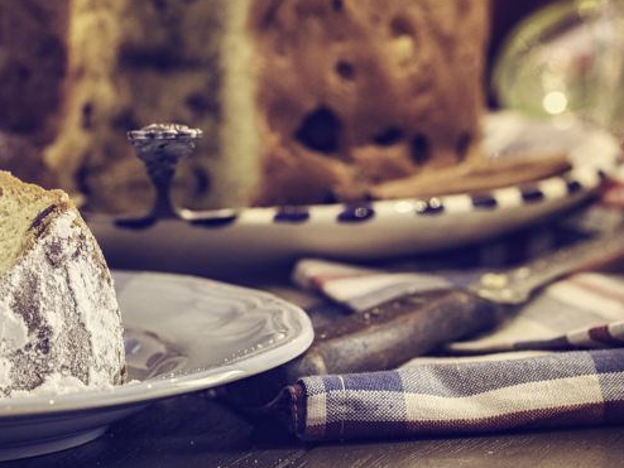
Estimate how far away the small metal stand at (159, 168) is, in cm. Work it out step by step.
Edges: (151, 123), (151, 224)
Real size ≈ 2.8 cm
Size in pixels = 224 - 123 = 101 px
Focal length ≈ 3780 px
Distance from the camera = focal length * real size / size in pixels = 3780 * 2.8 / 101 = 104.8 cm
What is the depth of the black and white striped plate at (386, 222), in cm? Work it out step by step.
Edges: (114, 265), (611, 138)
Real size ≈ 15.2 cm
Size in pixels = sqrt((611 - 114)^2 + (265 - 138)^2) = 513 px
Distance from the camera = focal length * real size / size in pixels = 3780 * 15.2 / 513 = 112.0 cm
